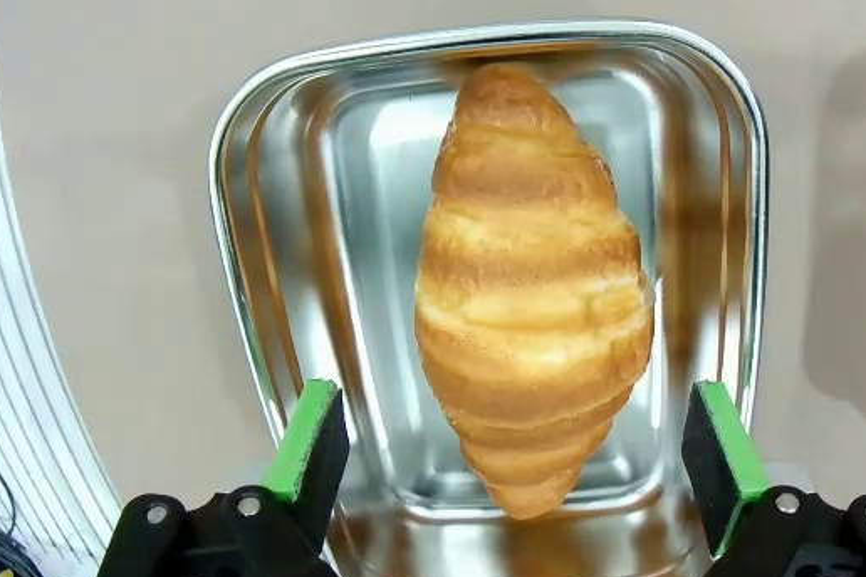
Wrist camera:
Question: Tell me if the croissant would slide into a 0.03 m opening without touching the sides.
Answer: Nope

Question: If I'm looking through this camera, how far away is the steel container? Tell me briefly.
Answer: It's 0.145 m away.

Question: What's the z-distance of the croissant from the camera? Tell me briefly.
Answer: Depth: 0.148 m.

